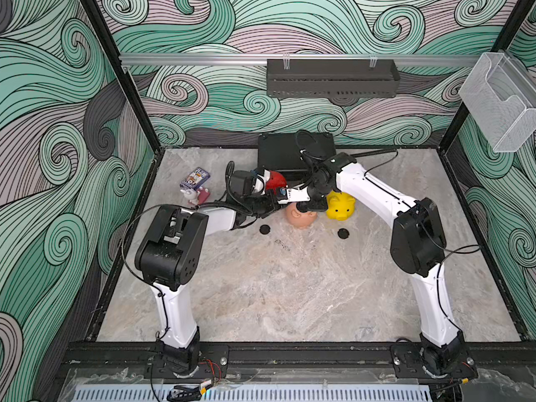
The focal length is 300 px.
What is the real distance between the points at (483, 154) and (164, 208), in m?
1.03
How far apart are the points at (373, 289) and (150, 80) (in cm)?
99.2
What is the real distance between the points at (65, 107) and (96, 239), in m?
0.39
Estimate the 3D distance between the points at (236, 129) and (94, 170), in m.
0.53
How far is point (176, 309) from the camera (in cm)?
57.0
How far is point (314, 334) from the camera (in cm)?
79.5
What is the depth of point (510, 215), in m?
0.92
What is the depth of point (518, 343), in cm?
78.2
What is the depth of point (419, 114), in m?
1.17
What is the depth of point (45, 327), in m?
0.71
